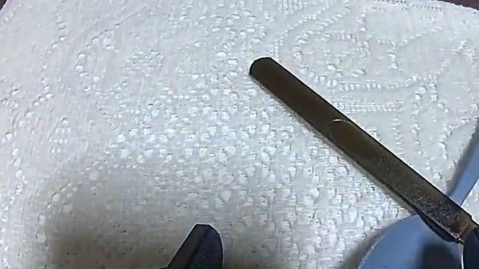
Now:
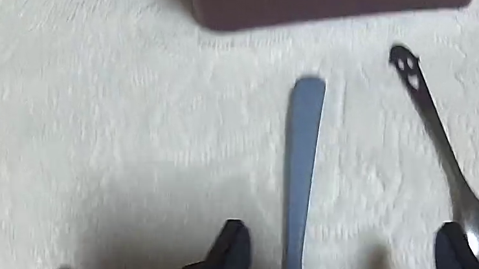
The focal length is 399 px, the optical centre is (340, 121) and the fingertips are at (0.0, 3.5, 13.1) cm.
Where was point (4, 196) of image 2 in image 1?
[99, 64]
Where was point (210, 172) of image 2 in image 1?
[352, 100]
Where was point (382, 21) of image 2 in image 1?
out of view
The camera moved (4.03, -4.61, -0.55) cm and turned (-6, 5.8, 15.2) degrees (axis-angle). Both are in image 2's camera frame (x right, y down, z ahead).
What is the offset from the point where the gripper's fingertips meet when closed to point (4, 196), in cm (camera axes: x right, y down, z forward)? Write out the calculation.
Match in image 1: (99, 64)
Lens distortion: too large to triangulate
Estimated depth ≈ 14.0 cm
Right of the camera ≈ -16.3 cm
Down from the camera ≈ 3.6 cm
Offset = (right, down, depth) - fingertips = (-16.3, 3.6, 14.0) - (0.0, 3.5, 13.1) = (-16.3, 0.1, 0.9) cm
Would the fingertips close on that exact spot? no
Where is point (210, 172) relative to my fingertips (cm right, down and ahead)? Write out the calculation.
Match in image 1: (352, 100)
Lens distortion: small
Without the rotation = (352, 100) rotated by (6, -5.8, -15.2) degrees = (300, 61)
Disparity in y = 61 - 172 = -111 px
Pixels from centre = 61 - 121 = -60 px
Depth = (focal length · move down - pixels from centre · move ahead) / disparity = (399 · (-4.61) - (-60) · (-0.55)) / (-111) = (-1839.39 - 33) / (-111) = -1872.39 / (-111) = 16.9 cm
Right of the camera ≈ -5.7 cm
Down from the camera ≈ 2.2 cm
Offset = (right, down, depth) - fingertips = (-5.7, 2.2, 16.9) - (0.0, 3.5, 13.1) = (-5.7, -1.3, 3.8) cm
Would the fingertips close on that exact spot? no
